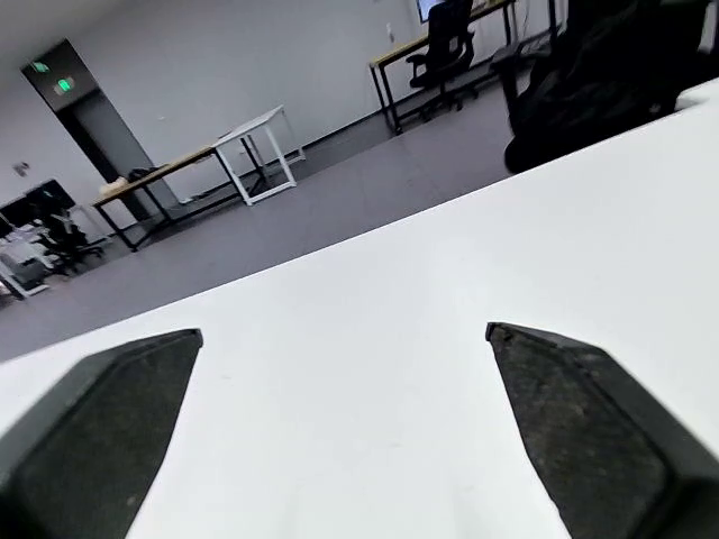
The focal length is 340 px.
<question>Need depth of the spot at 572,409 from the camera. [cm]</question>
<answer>Roughly 6.4 centimetres</answer>
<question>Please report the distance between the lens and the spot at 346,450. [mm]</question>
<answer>Roughly 205 millimetres</answer>
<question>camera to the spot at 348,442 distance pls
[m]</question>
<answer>Roughly 0.209 metres</answer>
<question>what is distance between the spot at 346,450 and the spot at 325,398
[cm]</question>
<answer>Roughly 4.8 centimetres</answer>
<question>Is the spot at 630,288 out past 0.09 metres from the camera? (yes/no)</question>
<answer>Yes</answer>
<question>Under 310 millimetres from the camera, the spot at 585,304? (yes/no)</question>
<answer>Yes</answer>
